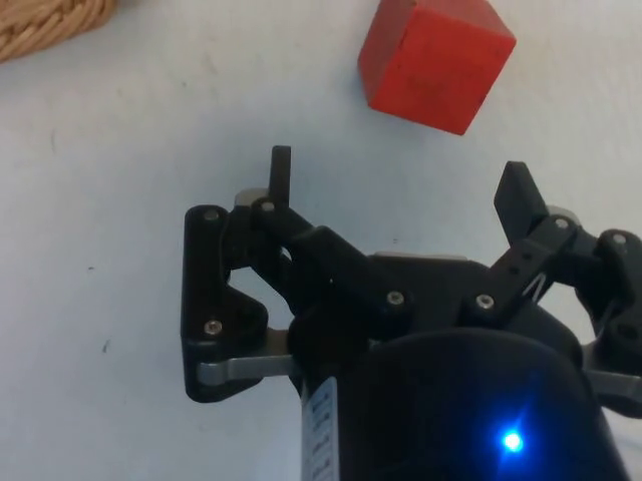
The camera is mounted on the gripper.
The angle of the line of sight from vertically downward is 41 deg.
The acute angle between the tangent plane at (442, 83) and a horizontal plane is 3 deg.
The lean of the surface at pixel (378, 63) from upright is 0 deg.
